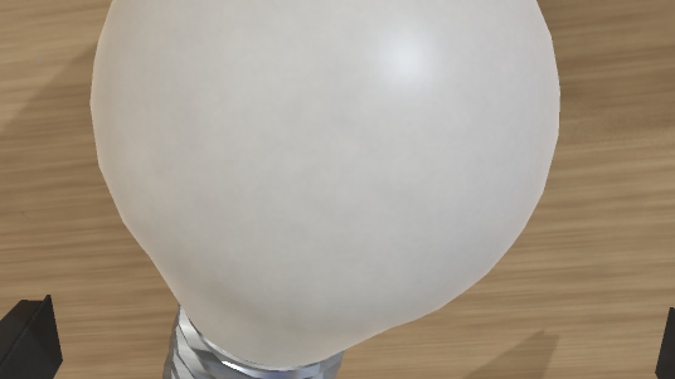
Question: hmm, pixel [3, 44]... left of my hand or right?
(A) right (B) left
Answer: B

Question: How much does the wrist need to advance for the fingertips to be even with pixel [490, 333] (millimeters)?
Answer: 17 mm

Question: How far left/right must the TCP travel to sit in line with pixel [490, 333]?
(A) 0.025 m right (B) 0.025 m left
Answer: A

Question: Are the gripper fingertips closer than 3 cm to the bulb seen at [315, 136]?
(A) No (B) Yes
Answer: A

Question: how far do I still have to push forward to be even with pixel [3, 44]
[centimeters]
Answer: 1.5 cm

